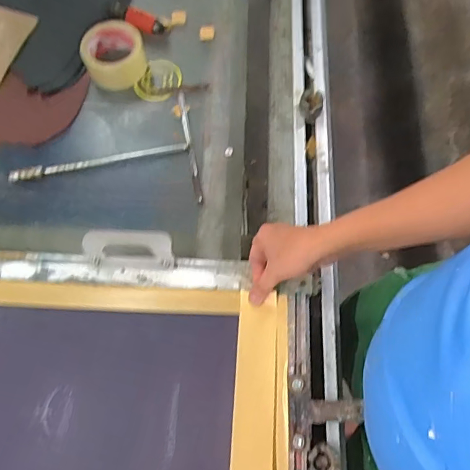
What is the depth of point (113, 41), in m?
0.70
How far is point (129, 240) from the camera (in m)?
0.58
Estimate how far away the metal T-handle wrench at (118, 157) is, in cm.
67.0
